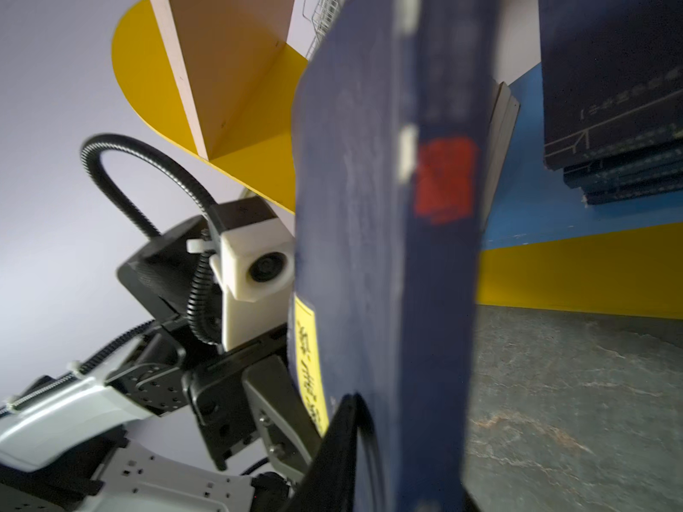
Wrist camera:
Forward gap along the approach axis between gripper tips and the blue board seen at column 539, row 210?
A: 5 in B: 9 in C: 15 in
Answer: A
Which way and how far, horizontally and vertically, to line the fingers up with the navy book seen at column 659, row 71?
A: left 5 in, down 4 in B: right 5 in, down 4 in C: left 5 in, up 4 in D: right 5 in, up 4 in
Answer: D
Are the gripper and the blue board seen at column 539, row 210 aligned to within 2 in?
A: No B: Yes
Answer: A
how far ahead along the gripper direction is the navy book seen at column 659, row 71
A: 1 in B: 5 in C: 2 in D: 3 in
Answer: D
